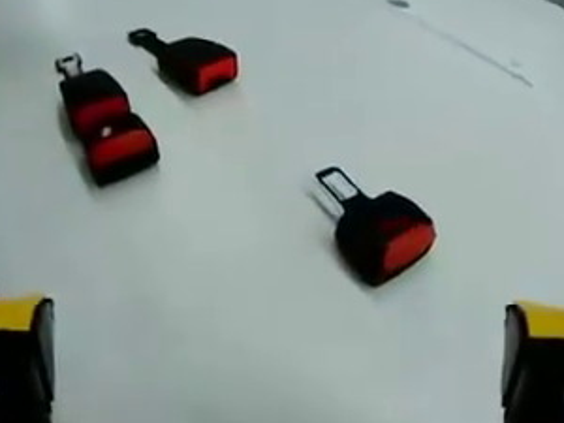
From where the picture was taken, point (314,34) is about 437 millimetres away.
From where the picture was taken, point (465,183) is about 294 millimetres away.
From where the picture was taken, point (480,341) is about 208 millimetres away.
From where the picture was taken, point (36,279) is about 202 millimetres away.
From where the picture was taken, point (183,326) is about 201 millimetres away.
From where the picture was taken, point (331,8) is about 501 millimetres away.
